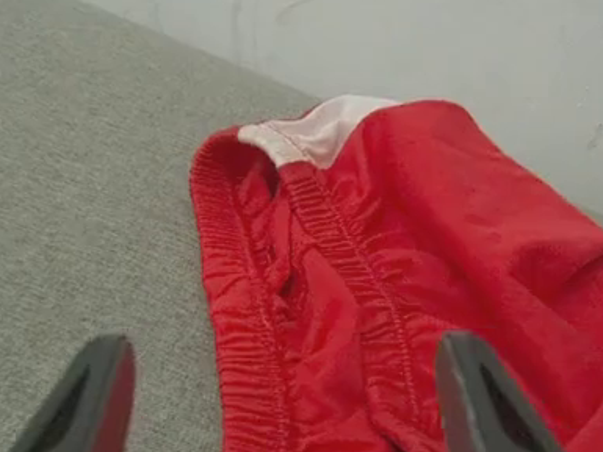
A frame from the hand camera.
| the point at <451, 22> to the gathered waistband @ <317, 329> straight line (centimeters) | 35.8 |
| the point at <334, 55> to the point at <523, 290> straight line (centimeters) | 36.0 |
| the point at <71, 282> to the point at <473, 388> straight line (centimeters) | 16.2 |
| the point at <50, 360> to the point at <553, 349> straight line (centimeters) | 13.5 |
